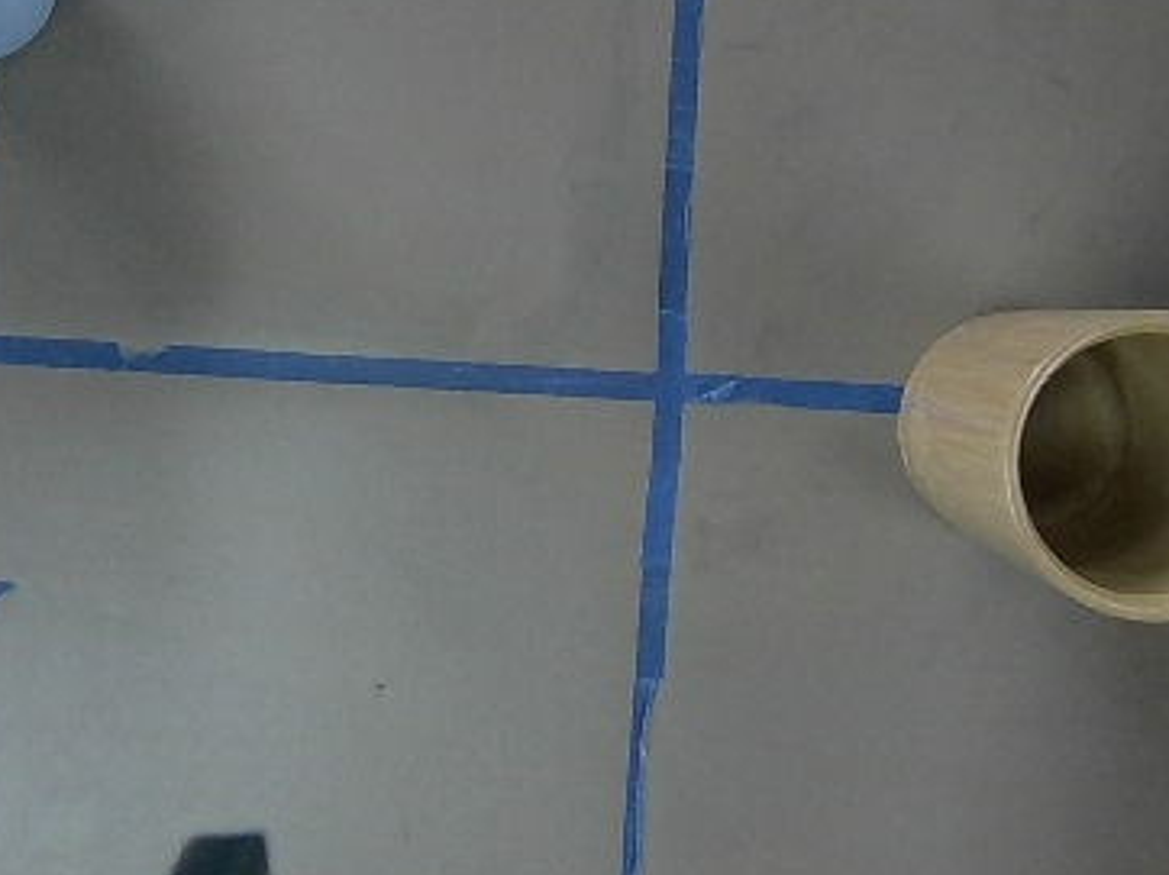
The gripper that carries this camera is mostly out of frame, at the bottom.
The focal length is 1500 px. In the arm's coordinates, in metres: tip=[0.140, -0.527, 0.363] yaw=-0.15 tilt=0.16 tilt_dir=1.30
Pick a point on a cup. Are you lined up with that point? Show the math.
Cup: at (1122, 447)
Spot straight below the gripper: (627, 533)
Offset right in the image ≈ 0.167 m
Offset up in the image ≈ 0.026 m
Image right, in the arm's axes = (cos(yaw), sin(yaw)) = (cos(-0.15), sin(-0.15)) = (0.989, -0.149)
Image up, in the arm's axes = (-sin(yaw), cos(yaw)) = (0.149, 0.989)
Move = offset right · image right + offset up · image up = 0.167 · (0.989, -0.149) + 0.026 · (0.149, 0.989) = (0.169, 0.001) m
Goal = tip + move = (0.140, -0.527) + (0.169, 0.001) = (0.309, -0.526) m
Length of the move = √(0.169² + 0.001²) = 0.169 m
Lined up (within 0.02 m)? 0.169 ≥ 0.02, so no
